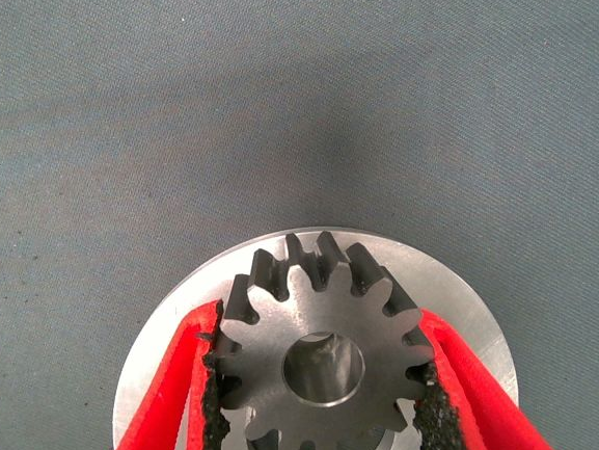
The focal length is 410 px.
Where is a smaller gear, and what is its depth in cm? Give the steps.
Location: (319, 364)
Edges: (222, 319), (413, 377)
Size in pixels = √((413 − 222)² + (377 − 319)²) = 200 px
Actual size ≈ 3.8 cm
Depth = focal length × actual size / size in pixels = 410 × 3.8 / 200 = 7.8 cm
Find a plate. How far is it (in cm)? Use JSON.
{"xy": [447, 291], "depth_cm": 13.8}
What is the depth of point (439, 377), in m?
0.074
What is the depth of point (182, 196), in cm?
13.1
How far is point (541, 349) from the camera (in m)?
0.150
